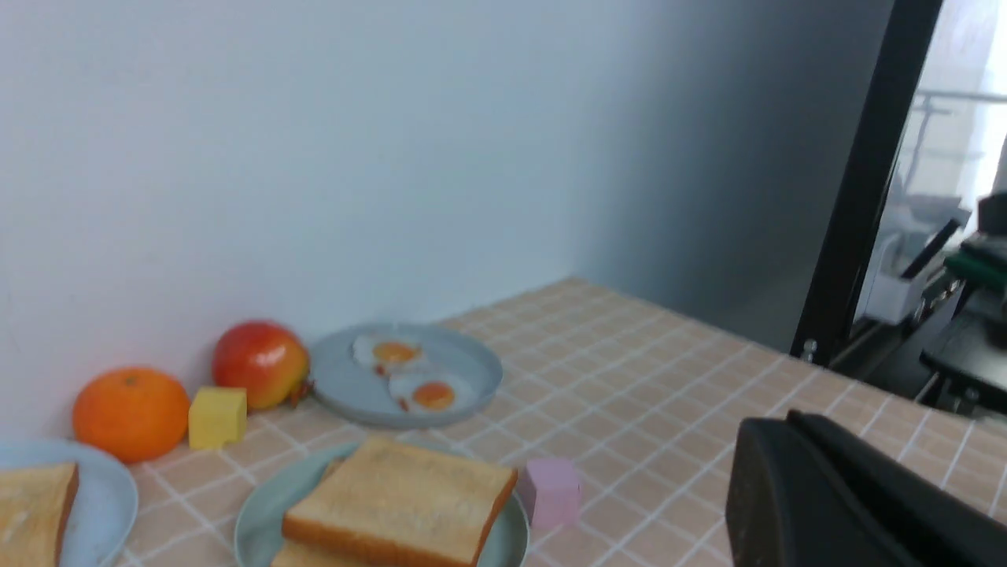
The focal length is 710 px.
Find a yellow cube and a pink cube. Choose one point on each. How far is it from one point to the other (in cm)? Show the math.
Yellow cube: at (218, 410), depth ≈ 54.0 cm
Pink cube: at (547, 481), depth ≈ 50.0 cm
Difference in the image plane ≈ 25.0 cm
Depth difference = 54.0 - 50.0 = 4.0 cm
Total distance = √(difference in the image plane² + depth difference²) = √(25.0² + 4.0²) = 25.3 cm
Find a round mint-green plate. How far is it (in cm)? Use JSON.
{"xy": [288, 487], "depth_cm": 50.0}
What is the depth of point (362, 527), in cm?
40.5
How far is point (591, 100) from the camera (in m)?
0.92
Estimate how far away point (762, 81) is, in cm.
131.6
